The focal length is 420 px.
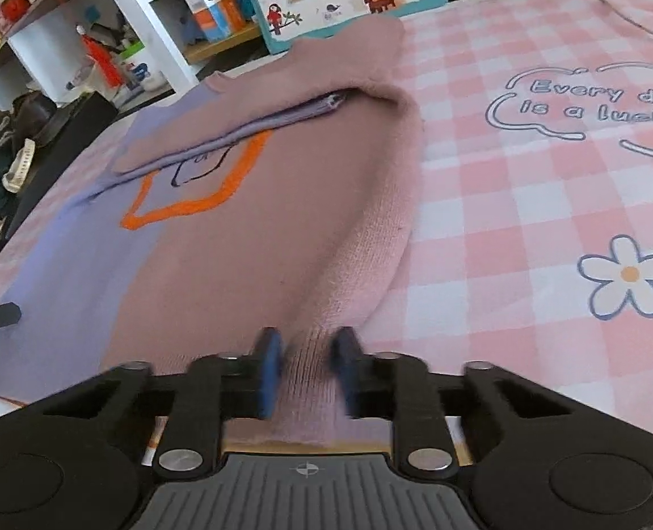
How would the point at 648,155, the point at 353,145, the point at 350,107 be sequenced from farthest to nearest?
the point at 350,107, the point at 353,145, the point at 648,155

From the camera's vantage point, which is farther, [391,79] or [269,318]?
[391,79]

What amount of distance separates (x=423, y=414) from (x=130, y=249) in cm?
27.4

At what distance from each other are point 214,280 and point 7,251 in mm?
485

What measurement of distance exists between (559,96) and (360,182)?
141 millimetres

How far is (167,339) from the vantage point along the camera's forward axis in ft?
0.625

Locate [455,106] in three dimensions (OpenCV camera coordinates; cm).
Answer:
(8.7, -10.3, 25.7)

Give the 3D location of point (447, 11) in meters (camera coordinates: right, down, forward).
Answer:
(0.136, -0.271, 0.387)

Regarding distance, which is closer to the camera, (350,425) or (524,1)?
(350,425)

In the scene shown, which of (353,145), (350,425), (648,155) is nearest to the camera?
(350,425)

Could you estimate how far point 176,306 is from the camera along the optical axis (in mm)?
205

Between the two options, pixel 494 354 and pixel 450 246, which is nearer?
pixel 494 354

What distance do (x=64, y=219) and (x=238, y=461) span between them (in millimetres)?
443

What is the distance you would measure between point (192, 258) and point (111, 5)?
2.997 feet

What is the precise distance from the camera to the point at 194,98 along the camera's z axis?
471 millimetres

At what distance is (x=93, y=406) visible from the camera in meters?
0.073

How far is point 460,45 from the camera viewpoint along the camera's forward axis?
1.044 ft

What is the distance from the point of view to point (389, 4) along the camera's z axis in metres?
0.426

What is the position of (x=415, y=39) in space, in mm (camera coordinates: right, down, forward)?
(88, -217, 363)

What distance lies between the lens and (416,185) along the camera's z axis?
214 mm

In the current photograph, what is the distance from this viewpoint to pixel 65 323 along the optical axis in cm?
24.3

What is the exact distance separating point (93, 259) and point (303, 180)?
0.188 metres

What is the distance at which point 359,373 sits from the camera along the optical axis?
96 mm
